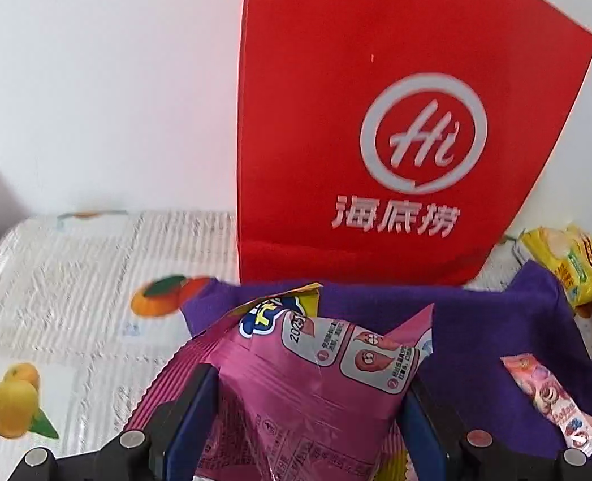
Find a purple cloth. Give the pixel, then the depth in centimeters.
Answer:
[492, 336], 27.2 centimeters

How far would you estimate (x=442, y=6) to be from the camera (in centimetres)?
14.0

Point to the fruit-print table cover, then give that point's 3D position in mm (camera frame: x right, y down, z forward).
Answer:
(84, 295), at (-187, 44, 262)

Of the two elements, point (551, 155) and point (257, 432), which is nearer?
point (257, 432)

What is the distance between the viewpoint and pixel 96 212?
0.343m

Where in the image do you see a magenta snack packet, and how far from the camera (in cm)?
(310,397), 9.4 cm

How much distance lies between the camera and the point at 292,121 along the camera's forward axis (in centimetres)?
19.0

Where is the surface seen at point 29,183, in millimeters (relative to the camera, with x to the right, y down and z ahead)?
(-308, -77, 311)

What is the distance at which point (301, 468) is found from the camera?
9.2 cm

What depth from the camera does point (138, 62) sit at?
254mm

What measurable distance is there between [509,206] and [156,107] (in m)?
0.316

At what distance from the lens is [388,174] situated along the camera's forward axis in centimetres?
21.6

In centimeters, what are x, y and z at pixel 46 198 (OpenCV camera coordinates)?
(-29.2, -5.8, 32.8)

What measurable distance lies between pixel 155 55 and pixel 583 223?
625mm

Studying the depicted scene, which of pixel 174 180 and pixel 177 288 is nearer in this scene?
pixel 177 288

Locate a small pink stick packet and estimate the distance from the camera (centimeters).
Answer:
(556,403), 19.8 centimeters

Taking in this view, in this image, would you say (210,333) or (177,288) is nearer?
(210,333)

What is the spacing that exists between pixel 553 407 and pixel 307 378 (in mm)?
246

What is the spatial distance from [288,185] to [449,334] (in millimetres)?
184

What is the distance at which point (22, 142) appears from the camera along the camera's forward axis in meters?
0.278

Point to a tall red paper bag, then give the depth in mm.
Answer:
[367,116], 187 mm

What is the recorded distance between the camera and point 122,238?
0.319 metres
